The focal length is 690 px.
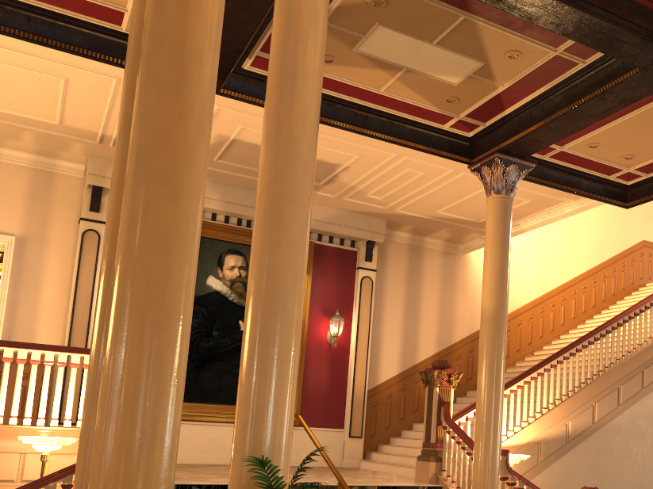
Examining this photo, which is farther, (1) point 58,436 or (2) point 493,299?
(2) point 493,299

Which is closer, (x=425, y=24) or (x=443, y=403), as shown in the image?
(x=425, y=24)

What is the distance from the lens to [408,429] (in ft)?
44.1

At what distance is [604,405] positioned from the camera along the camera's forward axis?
10750 mm

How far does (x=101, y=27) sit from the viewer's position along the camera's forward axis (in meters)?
7.79

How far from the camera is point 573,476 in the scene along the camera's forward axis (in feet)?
33.6

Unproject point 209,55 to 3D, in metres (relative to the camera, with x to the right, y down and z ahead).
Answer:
(-0.54, -0.86, 3.46)

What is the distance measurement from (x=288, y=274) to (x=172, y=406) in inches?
54.0

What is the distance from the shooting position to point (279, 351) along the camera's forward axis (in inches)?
162

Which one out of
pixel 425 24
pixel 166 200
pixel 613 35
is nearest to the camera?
pixel 166 200

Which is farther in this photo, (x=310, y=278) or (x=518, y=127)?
(x=310, y=278)

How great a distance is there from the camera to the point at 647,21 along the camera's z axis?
632 cm

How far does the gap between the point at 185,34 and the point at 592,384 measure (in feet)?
30.8

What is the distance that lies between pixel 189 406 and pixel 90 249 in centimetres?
299

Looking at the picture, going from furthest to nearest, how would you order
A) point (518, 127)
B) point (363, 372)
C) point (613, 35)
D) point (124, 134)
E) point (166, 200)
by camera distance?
point (363, 372)
point (518, 127)
point (613, 35)
point (124, 134)
point (166, 200)

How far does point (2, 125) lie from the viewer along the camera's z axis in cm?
1094

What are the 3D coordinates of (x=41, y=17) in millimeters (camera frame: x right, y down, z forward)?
(-2812, -2193, 7673)

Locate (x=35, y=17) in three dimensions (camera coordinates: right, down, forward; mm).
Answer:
(-2868, -2188, 7663)

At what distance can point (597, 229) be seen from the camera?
1655 centimetres

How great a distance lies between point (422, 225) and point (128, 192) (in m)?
10.8

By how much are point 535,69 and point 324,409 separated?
24.3 ft

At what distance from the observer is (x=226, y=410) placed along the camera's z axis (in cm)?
1193

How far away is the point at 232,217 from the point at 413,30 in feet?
20.9
